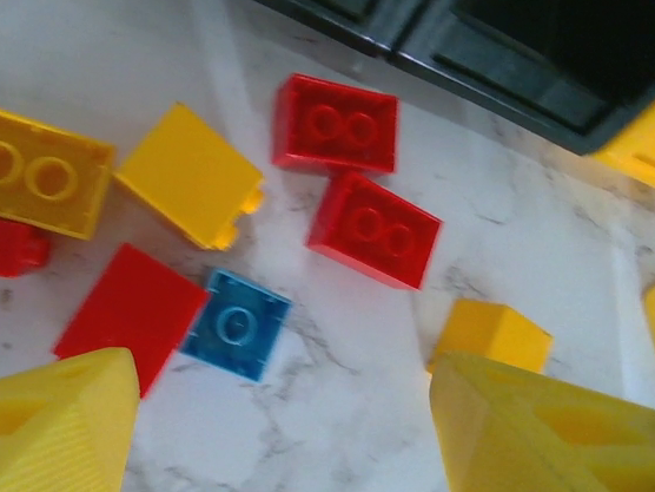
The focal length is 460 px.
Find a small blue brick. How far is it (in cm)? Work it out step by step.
Position in the image: (232, 335)
Edges: (219, 366), (253, 283)
Span in the image = sqrt((253 - 219)^2 + (366 - 283)^2) = 90 px
Real span: about 3.1 cm
Distance from the camera = focal length * real span / span in the image = 460 * 3.1 / 90 = 15.8 cm
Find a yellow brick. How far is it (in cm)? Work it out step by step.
Position in the image: (183, 170)
Edges: (146, 138), (238, 215)
Span in the image = sqrt((238 - 146)^2 + (215 - 138)^2) = 120 px
Real span: about 3.8 cm
Distance from the camera = focal length * real span / span in the image = 460 * 3.8 / 120 = 14.6 cm
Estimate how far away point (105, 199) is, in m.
0.168
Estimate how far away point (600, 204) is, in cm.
26.3
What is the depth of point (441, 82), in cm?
19.1
